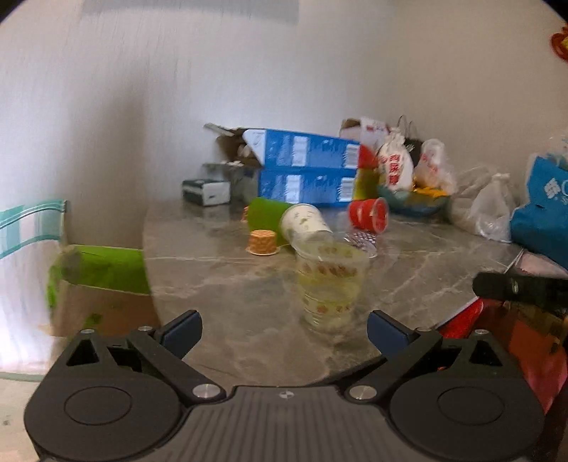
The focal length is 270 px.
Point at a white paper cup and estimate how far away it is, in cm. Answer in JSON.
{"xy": [302, 220], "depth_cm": 38.8}
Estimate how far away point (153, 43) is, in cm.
56.6
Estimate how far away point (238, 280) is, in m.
0.33
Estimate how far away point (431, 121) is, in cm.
100.2
